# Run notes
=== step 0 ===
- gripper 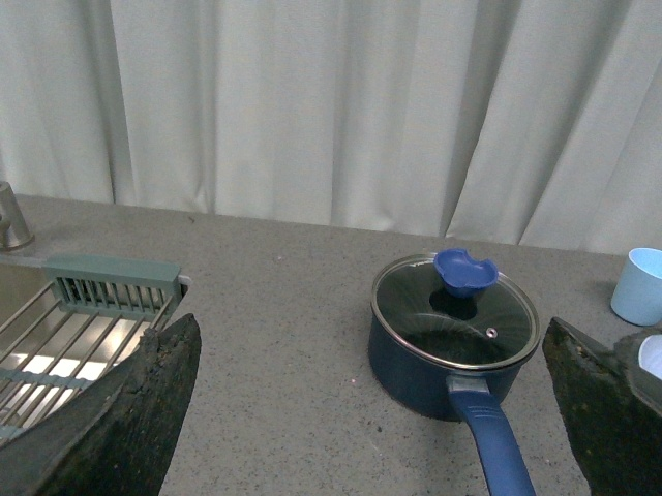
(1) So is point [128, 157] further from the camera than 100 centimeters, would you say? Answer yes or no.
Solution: No
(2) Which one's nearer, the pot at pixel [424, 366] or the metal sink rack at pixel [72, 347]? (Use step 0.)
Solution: pot
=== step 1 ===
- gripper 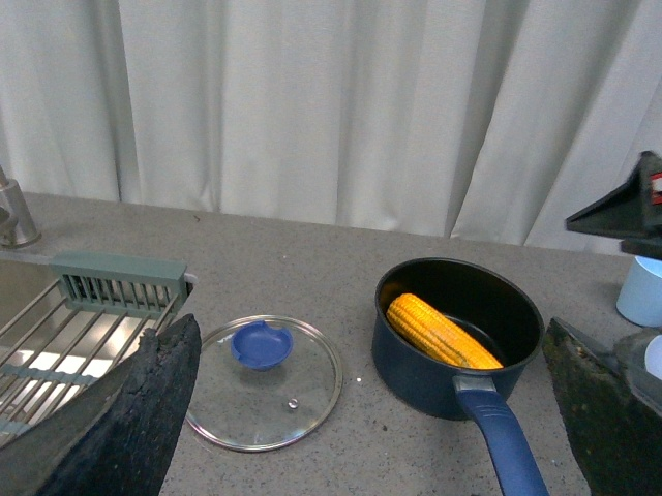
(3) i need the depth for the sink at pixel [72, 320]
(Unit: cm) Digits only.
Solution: 59.8
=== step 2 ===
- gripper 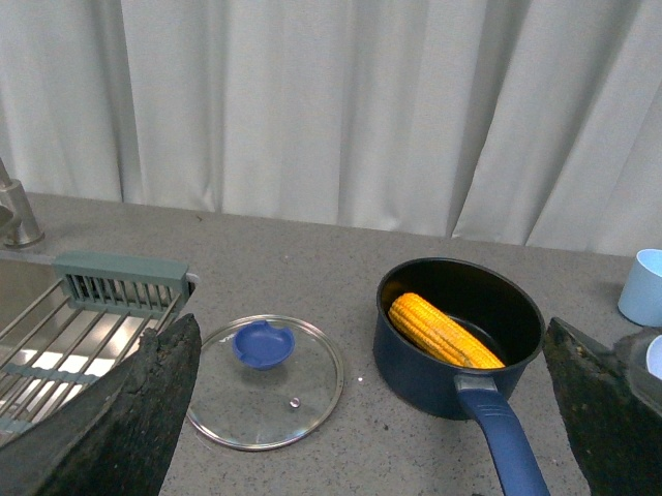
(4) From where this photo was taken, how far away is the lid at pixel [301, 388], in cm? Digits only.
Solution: 42.8
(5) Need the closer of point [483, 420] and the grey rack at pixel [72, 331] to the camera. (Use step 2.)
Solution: point [483, 420]
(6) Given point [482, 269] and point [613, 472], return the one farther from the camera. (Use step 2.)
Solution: point [482, 269]
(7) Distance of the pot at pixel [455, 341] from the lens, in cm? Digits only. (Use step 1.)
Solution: 42.3
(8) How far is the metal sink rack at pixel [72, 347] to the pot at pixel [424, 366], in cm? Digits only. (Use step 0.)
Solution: 47.8
